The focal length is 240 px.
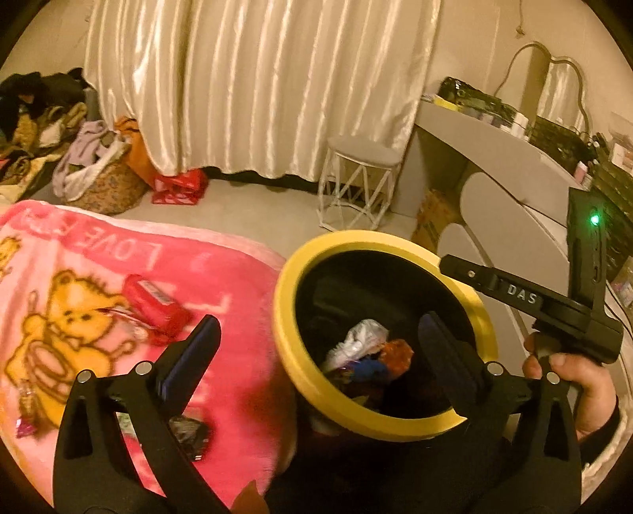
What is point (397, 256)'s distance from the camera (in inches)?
13.51

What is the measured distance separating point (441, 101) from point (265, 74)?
879 mm

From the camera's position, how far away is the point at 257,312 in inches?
9.85

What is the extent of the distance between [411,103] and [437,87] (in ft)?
0.738

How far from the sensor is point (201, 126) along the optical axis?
113.2 cm

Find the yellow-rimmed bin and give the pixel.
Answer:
[285,316]

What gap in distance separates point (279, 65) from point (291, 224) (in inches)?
32.76

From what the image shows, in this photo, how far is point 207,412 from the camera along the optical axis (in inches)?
6.16

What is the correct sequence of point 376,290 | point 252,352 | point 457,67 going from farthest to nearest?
point 457,67
point 376,290
point 252,352

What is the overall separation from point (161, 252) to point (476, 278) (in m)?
0.346

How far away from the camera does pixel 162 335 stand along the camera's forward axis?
0.183 m

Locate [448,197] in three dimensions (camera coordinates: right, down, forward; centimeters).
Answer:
(67.3, -27.5, 108.8)

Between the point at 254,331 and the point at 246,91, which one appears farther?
the point at 246,91

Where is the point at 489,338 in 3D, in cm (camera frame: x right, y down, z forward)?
(21.5, 10.7, 23.3)

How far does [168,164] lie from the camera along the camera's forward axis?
1.131 metres

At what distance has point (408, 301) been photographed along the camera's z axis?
36.3cm

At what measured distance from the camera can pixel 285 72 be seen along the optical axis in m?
0.959

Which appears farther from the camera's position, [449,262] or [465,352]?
[449,262]
